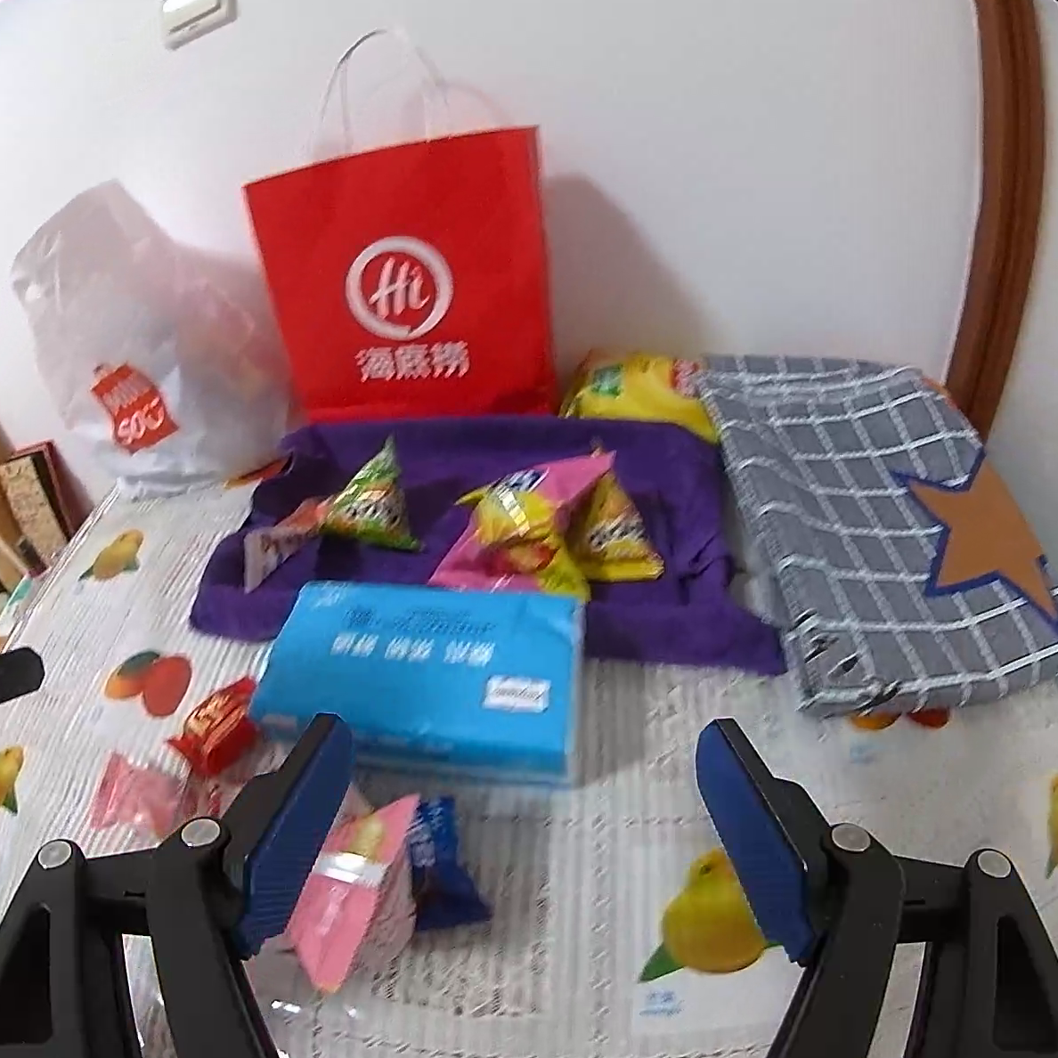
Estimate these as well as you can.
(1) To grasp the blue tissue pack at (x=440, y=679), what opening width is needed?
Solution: To fit around the blue tissue pack at (x=440, y=679), the fingers should spread 9.0 cm.
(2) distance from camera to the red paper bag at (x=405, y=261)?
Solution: The red paper bag at (x=405, y=261) is at a depth of 35.3 cm.
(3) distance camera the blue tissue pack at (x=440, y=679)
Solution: Looking through the camera, the blue tissue pack at (x=440, y=679) is about 23.8 cm away.
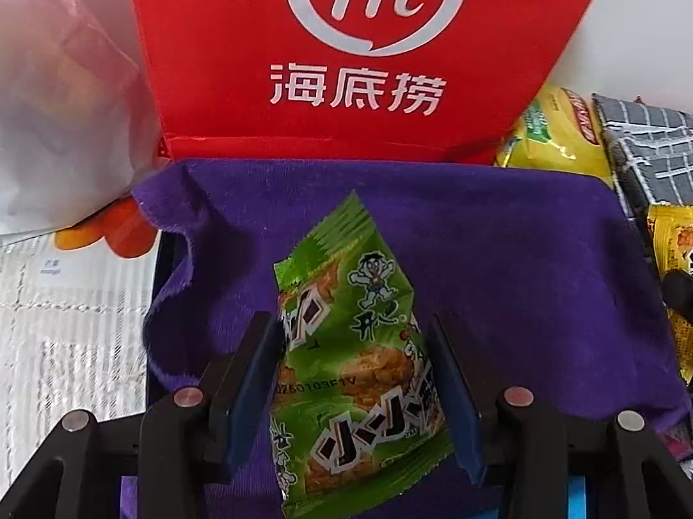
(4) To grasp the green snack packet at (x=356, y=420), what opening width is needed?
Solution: To fit around the green snack packet at (x=356, y=420), the fingers should spread 4.0 cm.
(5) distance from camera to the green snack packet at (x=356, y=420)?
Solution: The green snack packet at (x=356, y=420) is at a depth of 9.3 cm.
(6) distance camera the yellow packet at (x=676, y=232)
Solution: Looking through the camera, the yellow packet at (x=676, y=232) is about 14.7 cm away.
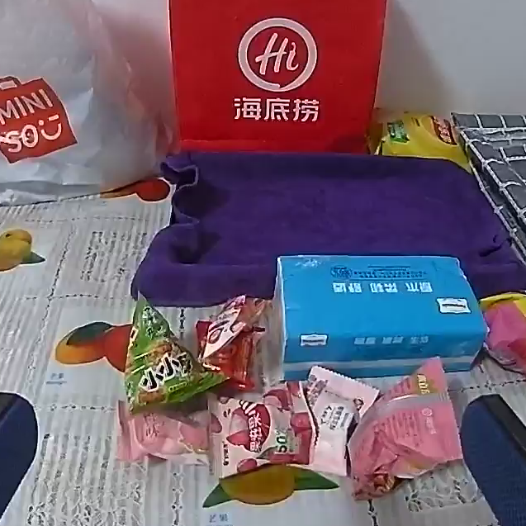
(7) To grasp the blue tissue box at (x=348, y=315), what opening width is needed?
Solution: To fit around the blue tissue box at (x=348, y=315), the fingers should spread 9.3 cm.
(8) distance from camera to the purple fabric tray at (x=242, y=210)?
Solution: The purple fabric tray at (x=242, y=210) is at a depth of 54.4 cm.
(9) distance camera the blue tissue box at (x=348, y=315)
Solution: Looking through the camera, the blue tissue box at (x=348, y=315) is about 35.2 cm away.
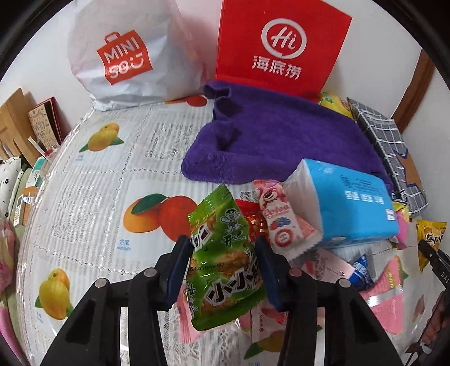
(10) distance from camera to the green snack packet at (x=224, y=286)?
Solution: The green snack packet at (x=224, y=286) is at a depth of 9.2 cm.
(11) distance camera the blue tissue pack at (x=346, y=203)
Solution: Looking through the camera, the blue tissue pack at (x=346, y=203) is about 13.3 cm away.
